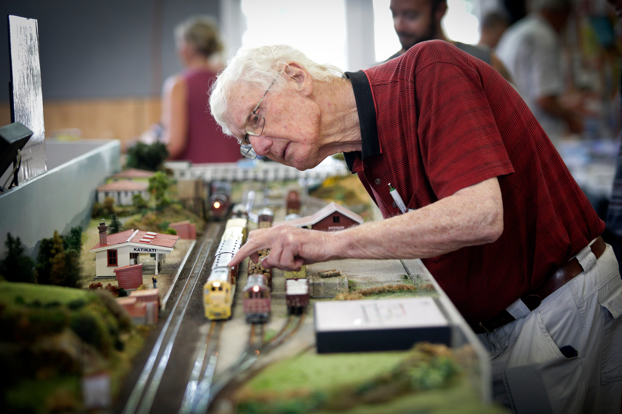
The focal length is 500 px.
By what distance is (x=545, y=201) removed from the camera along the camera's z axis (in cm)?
176

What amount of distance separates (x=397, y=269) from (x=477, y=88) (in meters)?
0.77

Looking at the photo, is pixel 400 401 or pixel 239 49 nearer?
pixel 400 401

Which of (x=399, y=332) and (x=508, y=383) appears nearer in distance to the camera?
(x=399, y=332)

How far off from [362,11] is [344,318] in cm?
782

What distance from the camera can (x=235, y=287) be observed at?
1.86 metres

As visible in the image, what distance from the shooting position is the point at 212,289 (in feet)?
5.25

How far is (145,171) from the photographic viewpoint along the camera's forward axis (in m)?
3.71

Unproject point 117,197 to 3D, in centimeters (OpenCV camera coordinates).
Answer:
(-117, -6, 301)

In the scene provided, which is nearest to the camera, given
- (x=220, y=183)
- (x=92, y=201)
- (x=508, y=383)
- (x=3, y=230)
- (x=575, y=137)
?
(x=3, y=230)

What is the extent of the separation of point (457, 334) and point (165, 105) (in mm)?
4778

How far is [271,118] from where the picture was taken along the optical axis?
188cm

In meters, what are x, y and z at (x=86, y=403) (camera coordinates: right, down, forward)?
(-0.48, 0.42, 1.07)

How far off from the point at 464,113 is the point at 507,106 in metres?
0.27

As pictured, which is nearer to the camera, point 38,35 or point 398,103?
point 398,103

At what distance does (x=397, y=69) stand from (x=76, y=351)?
1.36m

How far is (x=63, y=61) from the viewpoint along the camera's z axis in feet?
29.9

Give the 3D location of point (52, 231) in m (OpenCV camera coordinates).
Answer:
(-1.09, 0.10, 2.10)

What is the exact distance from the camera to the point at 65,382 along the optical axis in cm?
107

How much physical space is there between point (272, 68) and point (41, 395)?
131cm

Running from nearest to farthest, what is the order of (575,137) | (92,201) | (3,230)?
(3,230), (92,201), (575,137)

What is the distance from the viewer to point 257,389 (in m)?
1.13

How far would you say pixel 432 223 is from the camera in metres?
1.50
